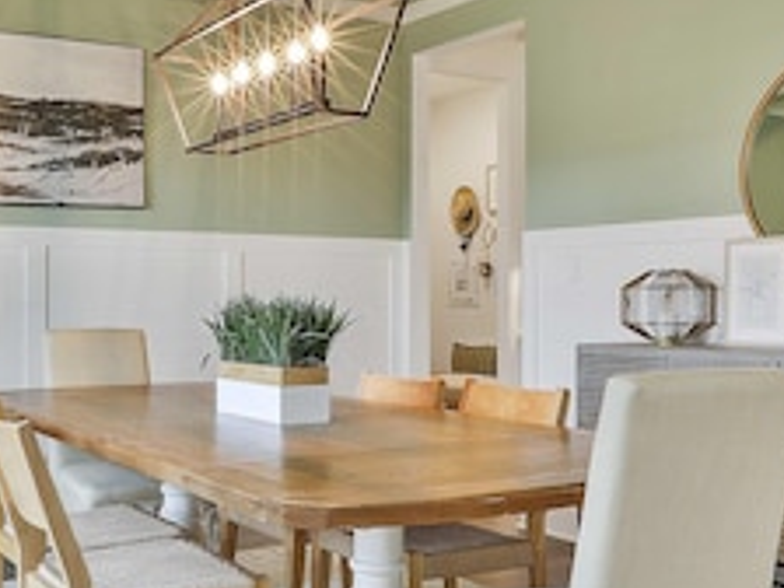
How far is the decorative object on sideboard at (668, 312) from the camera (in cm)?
418.8
